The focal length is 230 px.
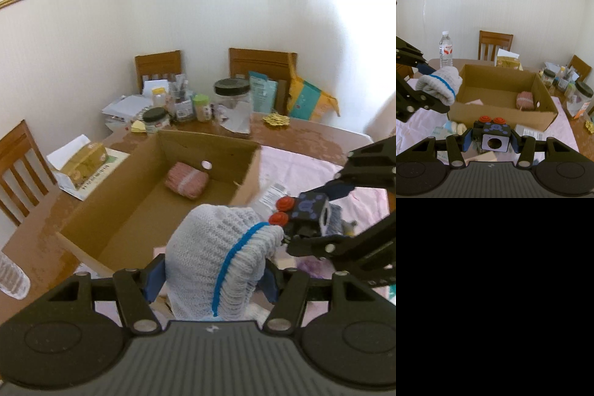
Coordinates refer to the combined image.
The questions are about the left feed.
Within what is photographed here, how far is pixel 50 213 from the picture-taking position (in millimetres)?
499

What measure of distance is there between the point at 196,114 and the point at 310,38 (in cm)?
78.9

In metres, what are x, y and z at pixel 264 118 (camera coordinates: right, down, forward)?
(0.195, -0.237, 0.626)

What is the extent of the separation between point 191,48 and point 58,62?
2.615 feet

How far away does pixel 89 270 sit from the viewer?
0.362 metres

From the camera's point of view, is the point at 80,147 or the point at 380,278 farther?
the point at 80,147

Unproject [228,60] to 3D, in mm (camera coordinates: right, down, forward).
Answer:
(163, -794, 1134)

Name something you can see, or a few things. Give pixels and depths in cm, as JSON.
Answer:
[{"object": "pink knit roll", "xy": [188, 181], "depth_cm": 43.5}, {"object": "open cardboard box", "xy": [117, 223], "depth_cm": 41.1}, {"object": "tissue box", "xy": [85, 166], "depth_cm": 50.9}]

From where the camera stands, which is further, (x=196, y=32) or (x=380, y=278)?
(x=196, y=32)

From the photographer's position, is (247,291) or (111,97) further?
(111,97)

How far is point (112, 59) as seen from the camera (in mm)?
1254

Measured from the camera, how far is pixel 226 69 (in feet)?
3.854

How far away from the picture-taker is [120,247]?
1.276 ft

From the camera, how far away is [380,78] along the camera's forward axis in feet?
2.464

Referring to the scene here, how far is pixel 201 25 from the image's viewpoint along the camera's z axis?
1.039 metres

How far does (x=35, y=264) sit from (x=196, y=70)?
1334mm

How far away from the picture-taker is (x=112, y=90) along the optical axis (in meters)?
1.349

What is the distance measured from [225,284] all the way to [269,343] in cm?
6.2
